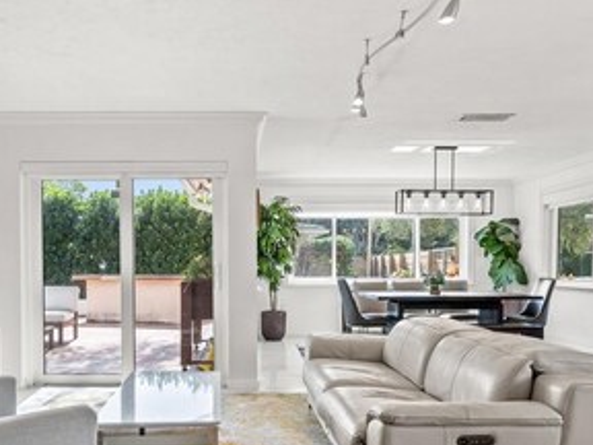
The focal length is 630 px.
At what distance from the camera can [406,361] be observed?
4.10m

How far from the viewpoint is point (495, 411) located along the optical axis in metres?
2.51

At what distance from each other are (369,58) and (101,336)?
3.44 meters

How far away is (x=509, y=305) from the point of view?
27.3 feet

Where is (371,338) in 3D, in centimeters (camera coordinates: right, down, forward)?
(54, 87, 464)

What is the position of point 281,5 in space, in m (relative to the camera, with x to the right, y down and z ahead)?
(-0.09, -1.11, 3.35)

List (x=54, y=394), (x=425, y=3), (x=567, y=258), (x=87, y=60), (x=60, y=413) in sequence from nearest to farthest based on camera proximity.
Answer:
(x=60, y=413), (x=425, y=3), (x=87, y=60), (x=54, y=394), (x=567, y=258)

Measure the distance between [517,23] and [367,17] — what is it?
2.85ft

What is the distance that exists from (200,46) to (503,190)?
749 centimetres

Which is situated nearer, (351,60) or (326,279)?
(351,60)

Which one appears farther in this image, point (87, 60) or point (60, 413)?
point (87, 60)

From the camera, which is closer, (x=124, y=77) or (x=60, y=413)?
(x=60, y=413)

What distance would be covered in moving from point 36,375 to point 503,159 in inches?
244

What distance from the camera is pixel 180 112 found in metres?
5.51

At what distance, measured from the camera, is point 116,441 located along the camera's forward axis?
304cm

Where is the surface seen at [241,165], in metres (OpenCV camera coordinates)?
(-0.50, -0.49, 5.63)

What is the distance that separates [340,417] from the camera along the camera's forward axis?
9.99ft

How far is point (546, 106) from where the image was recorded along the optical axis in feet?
18.7

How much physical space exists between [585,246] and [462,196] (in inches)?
76.4

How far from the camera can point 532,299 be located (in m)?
7.42

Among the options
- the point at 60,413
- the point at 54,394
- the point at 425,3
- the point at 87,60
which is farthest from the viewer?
the point at 54,394

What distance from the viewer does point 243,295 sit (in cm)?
560

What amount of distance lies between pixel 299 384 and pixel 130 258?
1974 millimetres
